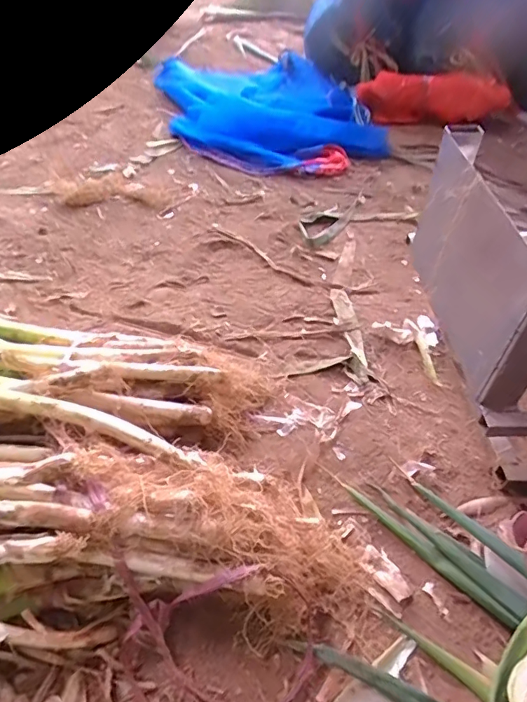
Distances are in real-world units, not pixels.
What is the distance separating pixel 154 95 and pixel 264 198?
0.57 metres

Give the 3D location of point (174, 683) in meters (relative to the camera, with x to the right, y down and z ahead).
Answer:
(-0.083, 0.313, 0.447)

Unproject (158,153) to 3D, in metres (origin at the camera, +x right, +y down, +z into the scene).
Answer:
(-0.247, -0.464, 1.113)

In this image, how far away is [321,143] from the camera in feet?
3.47

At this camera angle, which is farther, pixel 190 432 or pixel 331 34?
pixel 331 34

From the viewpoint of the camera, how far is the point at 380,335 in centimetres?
74.7

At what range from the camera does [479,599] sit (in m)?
0.51

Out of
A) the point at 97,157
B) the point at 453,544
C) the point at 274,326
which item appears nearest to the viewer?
the point at 453,544

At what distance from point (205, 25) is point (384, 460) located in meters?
1.62

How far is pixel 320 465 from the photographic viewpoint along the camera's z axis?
61.0 cm

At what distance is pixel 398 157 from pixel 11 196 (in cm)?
82.1

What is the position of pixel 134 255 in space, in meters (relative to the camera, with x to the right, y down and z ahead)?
(-0.240, -0.178, 0.883)

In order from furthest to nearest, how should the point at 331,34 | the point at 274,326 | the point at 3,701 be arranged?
1. the point at 331,34
2. the point at 274,326
3. the point at 3,701

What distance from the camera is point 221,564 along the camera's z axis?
1.475ft

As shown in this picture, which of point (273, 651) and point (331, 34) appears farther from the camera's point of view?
point (331, 34)

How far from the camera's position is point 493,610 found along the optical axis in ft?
1.63

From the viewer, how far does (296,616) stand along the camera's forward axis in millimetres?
473

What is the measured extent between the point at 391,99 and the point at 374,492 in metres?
0.98

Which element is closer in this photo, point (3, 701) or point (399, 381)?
point (3, 701)

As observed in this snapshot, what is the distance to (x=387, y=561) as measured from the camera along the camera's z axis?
0.53m

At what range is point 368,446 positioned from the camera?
2.070 feet

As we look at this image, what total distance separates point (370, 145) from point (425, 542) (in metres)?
0.85

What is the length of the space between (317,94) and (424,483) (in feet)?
3.37
